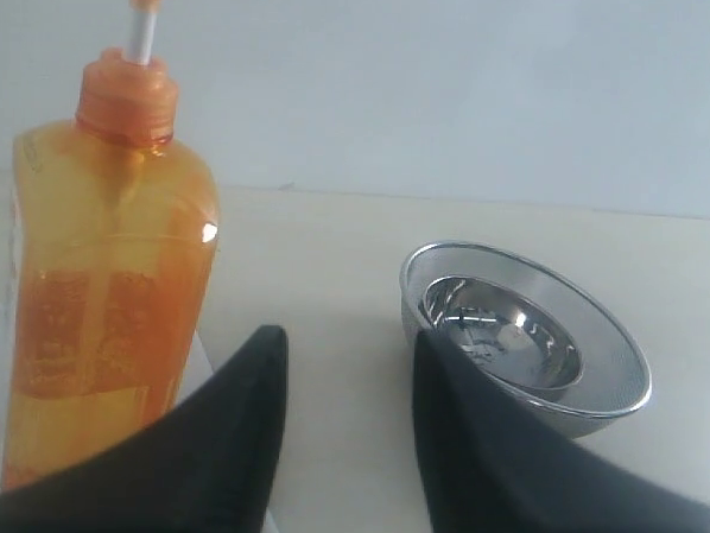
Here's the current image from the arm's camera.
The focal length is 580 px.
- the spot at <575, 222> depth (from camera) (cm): 94.2
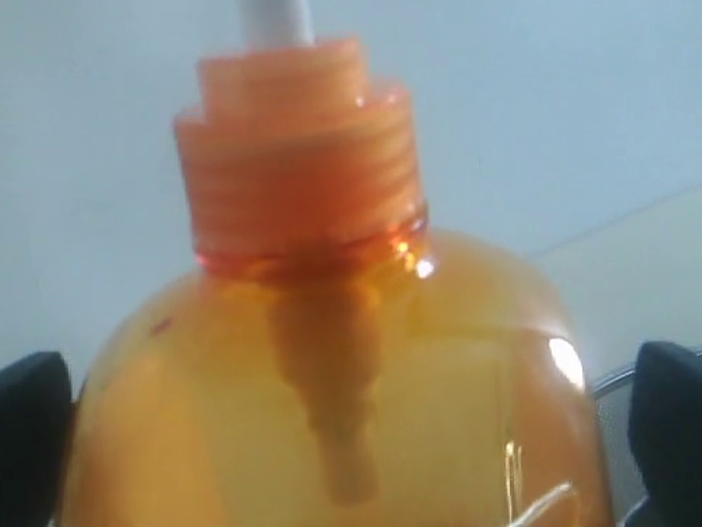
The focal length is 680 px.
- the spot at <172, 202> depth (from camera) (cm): 41.6
